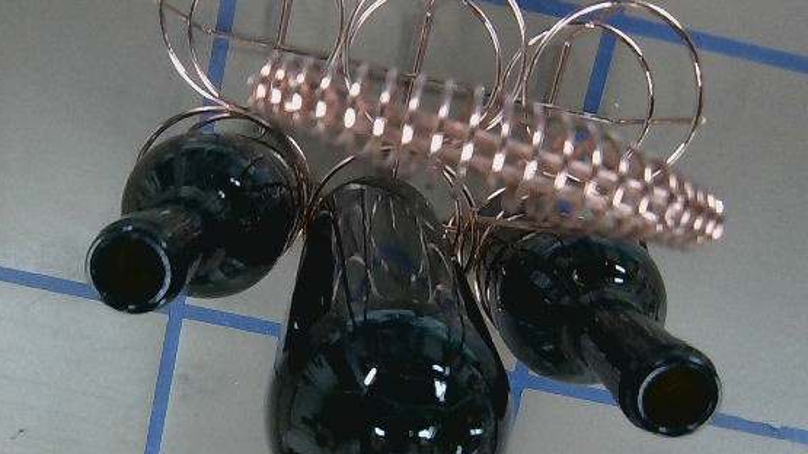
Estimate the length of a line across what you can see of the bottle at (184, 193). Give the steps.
Real size: about 6.6 cm
Opposite edges: (173, 137), (206, 295)
Apparent size = sqrt((206 - 173)^2 + (295 - 137)^2) = 161 px
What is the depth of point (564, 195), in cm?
14.8
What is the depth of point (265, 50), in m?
0.422
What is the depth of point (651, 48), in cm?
41.9
